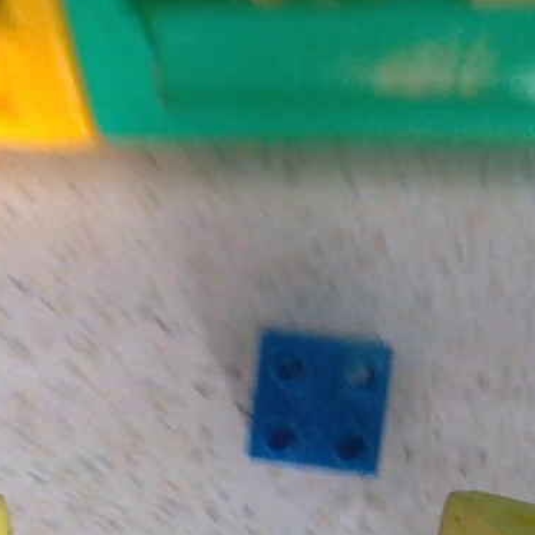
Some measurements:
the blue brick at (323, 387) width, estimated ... 30 millimetres
